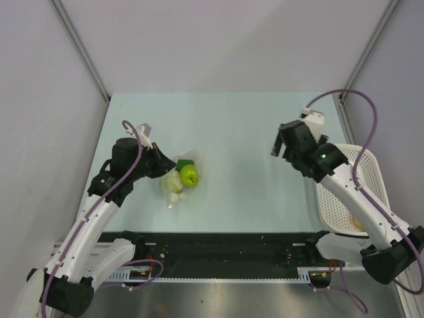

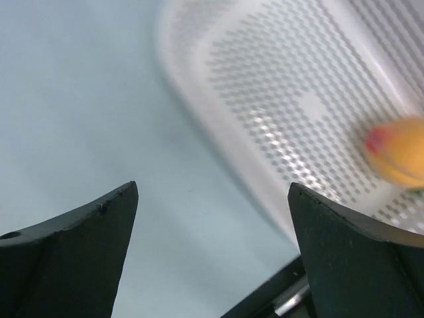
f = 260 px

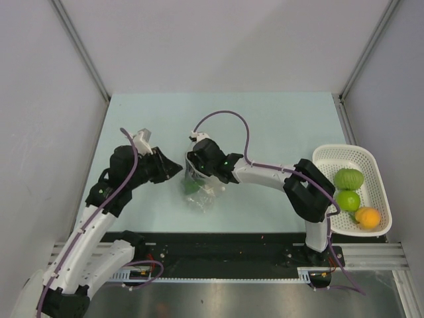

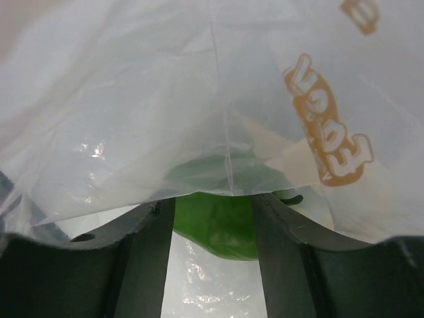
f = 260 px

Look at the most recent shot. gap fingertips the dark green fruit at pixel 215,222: 26mm
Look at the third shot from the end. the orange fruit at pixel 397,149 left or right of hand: right
